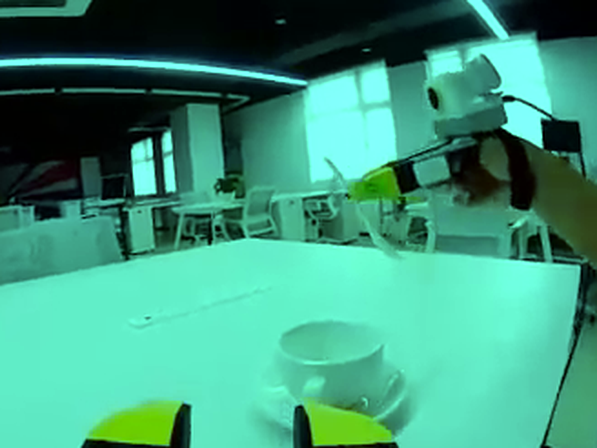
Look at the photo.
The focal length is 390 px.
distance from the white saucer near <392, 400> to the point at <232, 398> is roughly 0.5 ft
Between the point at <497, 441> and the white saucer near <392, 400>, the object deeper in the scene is the white saucer near <392, 400>.
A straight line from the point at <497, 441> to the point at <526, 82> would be 15.4 ft long.
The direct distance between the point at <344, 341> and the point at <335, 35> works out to 14.7 ft.
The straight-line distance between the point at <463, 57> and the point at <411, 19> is 3.1 ft.
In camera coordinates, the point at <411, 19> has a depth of 12.3 ft.
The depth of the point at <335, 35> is 13.7 ft.
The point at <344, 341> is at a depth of 1.2 ft.
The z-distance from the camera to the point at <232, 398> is 1.2 ft.
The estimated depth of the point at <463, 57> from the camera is 13.8 ft.
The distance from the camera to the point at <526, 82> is 12.2 ft.
